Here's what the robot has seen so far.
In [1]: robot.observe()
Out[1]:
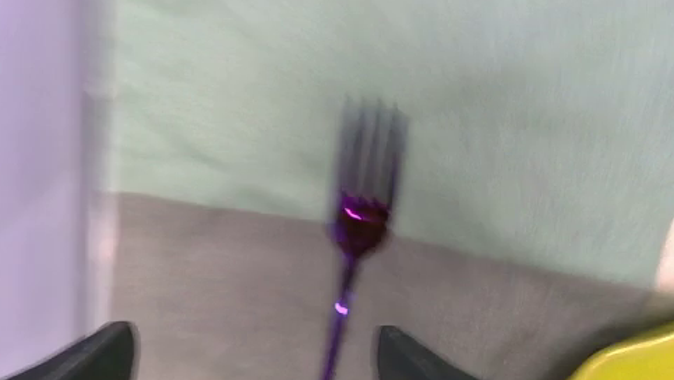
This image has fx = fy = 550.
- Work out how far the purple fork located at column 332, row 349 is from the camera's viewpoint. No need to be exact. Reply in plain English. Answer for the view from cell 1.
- The estimated depth of the purple fork located at column 332, row 349 from the camera is 23 centimetres.
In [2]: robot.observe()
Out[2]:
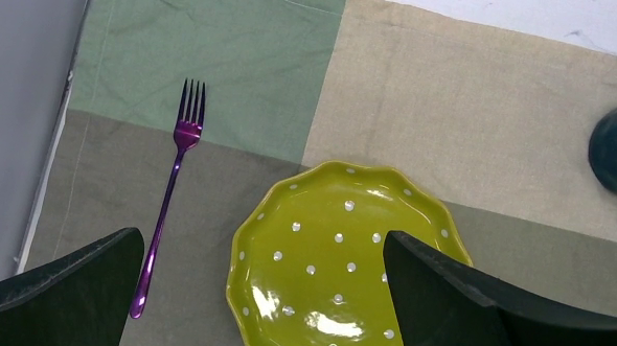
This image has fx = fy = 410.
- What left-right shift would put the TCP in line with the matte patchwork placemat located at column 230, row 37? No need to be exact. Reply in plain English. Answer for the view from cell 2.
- To be in line with the matte patchwork placemat located at column 230, row 37, the fingertips should slide 4 centimetres left.
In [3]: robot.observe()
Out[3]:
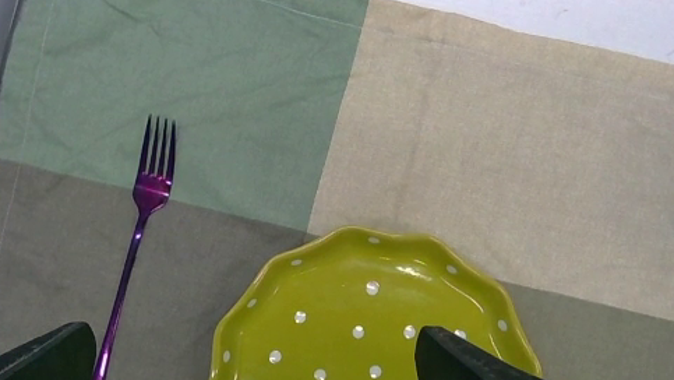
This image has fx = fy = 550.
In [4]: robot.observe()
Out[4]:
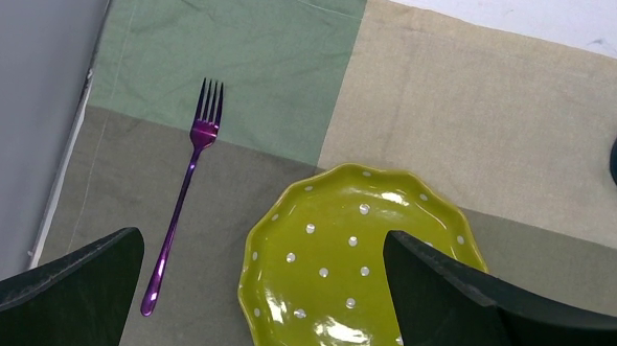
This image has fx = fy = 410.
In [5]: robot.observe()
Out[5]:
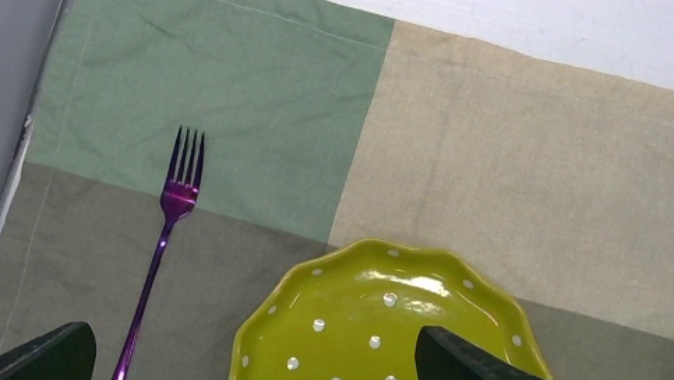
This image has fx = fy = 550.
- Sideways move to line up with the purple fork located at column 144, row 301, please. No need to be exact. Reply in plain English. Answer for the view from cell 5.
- The lateral move that lines the hand up with the purple fork located at column 144, row 301 is 8 centimetres left.
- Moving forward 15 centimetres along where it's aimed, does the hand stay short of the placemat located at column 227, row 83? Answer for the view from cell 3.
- yep
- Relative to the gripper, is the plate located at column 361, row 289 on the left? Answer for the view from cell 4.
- nope
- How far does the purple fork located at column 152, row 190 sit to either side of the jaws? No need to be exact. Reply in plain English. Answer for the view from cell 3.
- To line the gripper up with the purple fork located at column 152, row 190, it needs to move 7 centimetres left.
